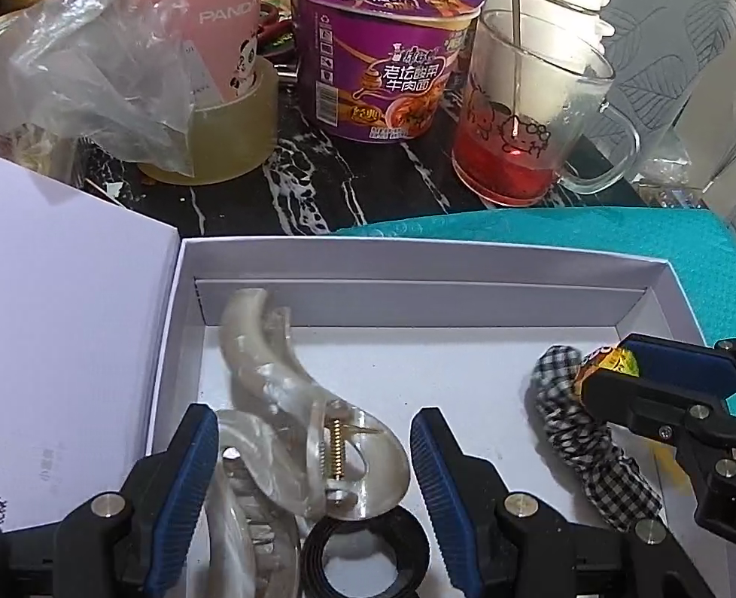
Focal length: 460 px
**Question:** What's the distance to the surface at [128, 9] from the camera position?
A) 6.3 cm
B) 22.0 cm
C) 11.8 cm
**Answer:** C

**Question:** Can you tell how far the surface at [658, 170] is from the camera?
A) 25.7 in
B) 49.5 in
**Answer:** B

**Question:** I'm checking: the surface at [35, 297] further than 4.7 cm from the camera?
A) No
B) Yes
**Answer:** B

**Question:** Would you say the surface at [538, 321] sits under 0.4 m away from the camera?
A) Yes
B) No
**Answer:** A

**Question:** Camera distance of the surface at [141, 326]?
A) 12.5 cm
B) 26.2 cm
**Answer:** A

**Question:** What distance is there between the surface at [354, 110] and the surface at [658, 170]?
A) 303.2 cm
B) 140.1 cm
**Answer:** B

